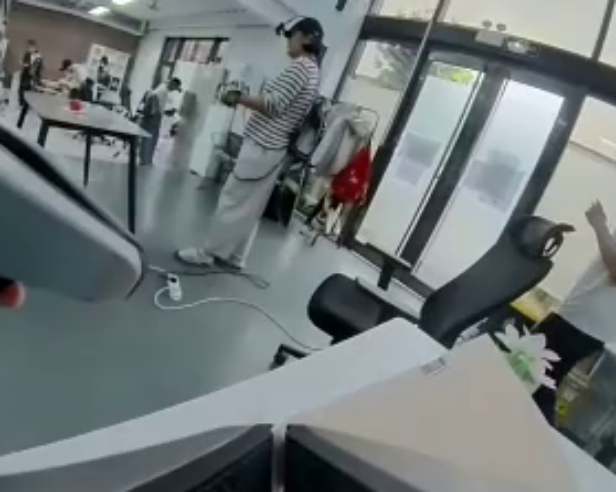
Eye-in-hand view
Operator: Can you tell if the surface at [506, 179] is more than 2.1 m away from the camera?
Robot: Yes.
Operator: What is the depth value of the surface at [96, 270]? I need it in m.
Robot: About 0.10 m.
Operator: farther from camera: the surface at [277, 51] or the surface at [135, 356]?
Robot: The surface at [277, 51].
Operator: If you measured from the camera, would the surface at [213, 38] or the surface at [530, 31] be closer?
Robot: The surface at [530, 31].
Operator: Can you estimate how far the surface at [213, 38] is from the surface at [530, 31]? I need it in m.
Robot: About 4.62 m.
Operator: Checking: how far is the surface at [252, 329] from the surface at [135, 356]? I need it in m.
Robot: About 0.63 m.
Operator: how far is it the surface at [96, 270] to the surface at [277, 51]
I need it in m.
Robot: About 4.73 m.
